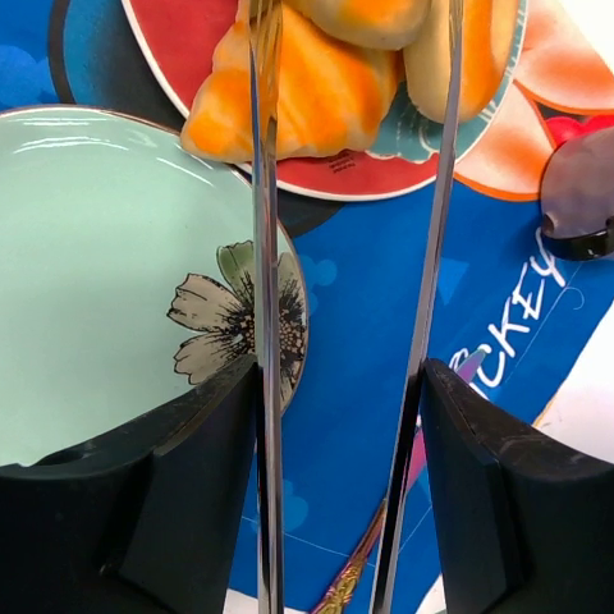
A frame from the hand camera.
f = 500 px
how much further forward from the gripper tips to the bread at 490,19
Use cm.
Answer:
16.0
How far should the hand move laterally to line up with the bread at 490,19, in cm? Use signs: + is right.
Answer:
6.3
How far in front of the end effector tip, along its axis, is the plate at 106,242, in cm?
Answer:
9.4
How far across, left or right, is the plate at 106,242 from the jaws, in cm? Positive means right.
Answer:
-11.5
